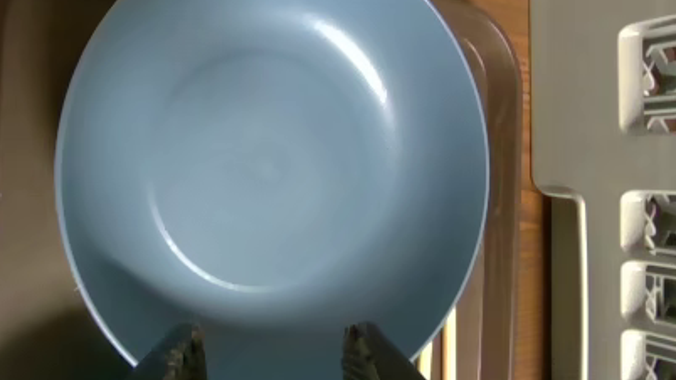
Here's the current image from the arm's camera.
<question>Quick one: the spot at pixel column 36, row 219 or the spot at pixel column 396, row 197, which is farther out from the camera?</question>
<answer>the spot at pixel column 396, row 197</answer>
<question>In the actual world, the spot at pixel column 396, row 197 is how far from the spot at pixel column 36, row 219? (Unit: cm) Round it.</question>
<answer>18cm</answer>
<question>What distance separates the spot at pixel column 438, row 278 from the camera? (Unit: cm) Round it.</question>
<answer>28cm</answer>
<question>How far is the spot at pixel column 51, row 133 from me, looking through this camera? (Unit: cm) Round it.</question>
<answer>21cm</answer>
